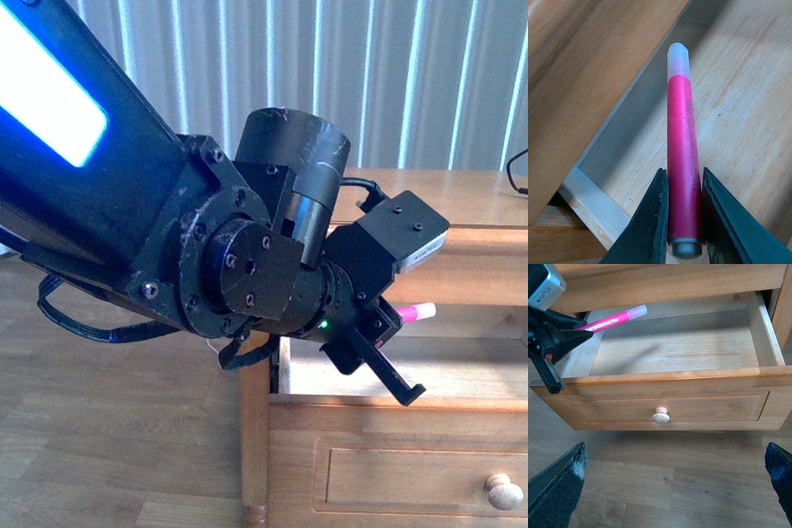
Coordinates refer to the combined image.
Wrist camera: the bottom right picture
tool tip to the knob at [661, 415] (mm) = 213
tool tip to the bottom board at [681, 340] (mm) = 397
